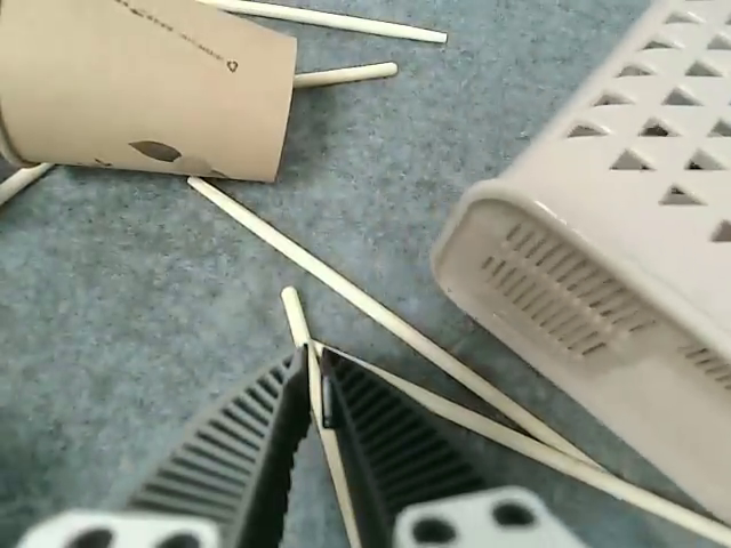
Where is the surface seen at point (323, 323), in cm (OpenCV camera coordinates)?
(-0.9, 1.6, 15.5)

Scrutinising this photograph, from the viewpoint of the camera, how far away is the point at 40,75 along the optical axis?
0.405 feet

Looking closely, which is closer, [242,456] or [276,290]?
[242,456]

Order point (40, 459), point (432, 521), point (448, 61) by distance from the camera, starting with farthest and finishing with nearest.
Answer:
1. point (448, 61)
2. point (40, 459)
3. point (432, 521)

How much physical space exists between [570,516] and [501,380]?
0.041 meters

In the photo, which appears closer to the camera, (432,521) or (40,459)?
(432,521)

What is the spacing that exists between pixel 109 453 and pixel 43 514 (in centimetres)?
2.1

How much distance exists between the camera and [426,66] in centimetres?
18.7

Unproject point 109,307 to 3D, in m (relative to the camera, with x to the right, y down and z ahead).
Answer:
(-0.070, 0.011, 0.149)

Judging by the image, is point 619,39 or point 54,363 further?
point 619,39

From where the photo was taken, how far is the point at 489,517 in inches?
2.84

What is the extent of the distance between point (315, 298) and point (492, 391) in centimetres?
5.8

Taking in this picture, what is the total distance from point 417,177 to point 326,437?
0.288ft

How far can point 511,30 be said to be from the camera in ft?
0.643

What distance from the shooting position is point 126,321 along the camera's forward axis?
0.487ft

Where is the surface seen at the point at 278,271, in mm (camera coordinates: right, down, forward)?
(-23, 1, 158)

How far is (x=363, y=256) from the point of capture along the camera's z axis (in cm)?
16.3

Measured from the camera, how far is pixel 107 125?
0.133 metres

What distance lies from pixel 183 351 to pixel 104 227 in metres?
0.045

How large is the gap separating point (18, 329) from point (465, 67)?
16.6cm

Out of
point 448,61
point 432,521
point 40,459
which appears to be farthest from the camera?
point 448,61

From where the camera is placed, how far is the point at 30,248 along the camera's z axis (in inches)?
5.97

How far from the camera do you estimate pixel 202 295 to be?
6.04 inches
